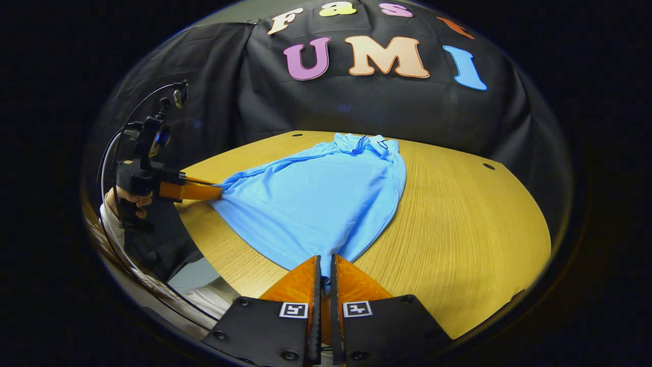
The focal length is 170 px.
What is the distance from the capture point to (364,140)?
0.52 m

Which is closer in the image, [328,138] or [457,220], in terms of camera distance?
[457,220]

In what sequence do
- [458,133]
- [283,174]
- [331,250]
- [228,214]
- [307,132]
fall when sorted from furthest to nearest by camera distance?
1. [307,132]
2. [458,133]
3. [283,174]
4. [228,214]
5. [331,250]

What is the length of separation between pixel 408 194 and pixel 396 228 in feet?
0.33

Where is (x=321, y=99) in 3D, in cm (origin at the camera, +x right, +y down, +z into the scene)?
(-3.0, -52.1, 72.9)

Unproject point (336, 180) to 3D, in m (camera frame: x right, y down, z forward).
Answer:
(0.018, -0.018, 0.325)

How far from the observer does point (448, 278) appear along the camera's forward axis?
0.11 meters

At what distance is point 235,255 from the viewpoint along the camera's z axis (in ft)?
0.52

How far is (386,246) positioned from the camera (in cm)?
16.7

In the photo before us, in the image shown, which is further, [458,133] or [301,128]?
[301,128]

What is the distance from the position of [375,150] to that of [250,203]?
38.6 centimetres

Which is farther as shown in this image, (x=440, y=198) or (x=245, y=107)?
(x=245, y=107)

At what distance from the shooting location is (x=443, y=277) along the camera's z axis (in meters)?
0.11

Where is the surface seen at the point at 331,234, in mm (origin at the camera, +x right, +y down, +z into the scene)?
(5, 65, 191)

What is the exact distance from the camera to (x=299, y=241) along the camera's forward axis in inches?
7.14

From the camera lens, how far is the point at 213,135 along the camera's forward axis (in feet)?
2.38

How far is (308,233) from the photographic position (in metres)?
0.20

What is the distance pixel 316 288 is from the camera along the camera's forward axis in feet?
0.28

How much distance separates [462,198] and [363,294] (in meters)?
0.29

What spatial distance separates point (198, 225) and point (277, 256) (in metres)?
0.17

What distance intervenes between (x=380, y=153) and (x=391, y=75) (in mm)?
481

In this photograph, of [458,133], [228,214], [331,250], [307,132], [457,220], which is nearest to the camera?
[331,250]

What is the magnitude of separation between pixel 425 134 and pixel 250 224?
0.76 metres
